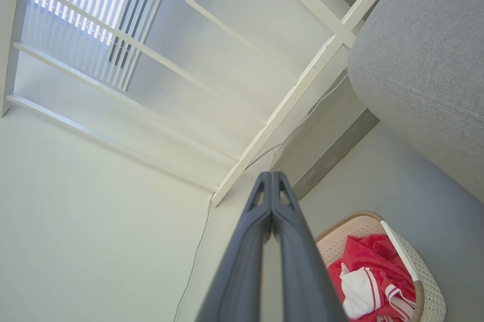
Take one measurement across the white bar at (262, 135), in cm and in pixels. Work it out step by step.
Actual span ≈ 81.9 cm
Edges: (212, 200), (338, 38)
Span in pixels = √((338 - 212)² + (200 - 38)²) = 205 px
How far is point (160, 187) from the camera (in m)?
0.946
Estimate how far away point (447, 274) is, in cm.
37.9
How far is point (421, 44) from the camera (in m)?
0.243
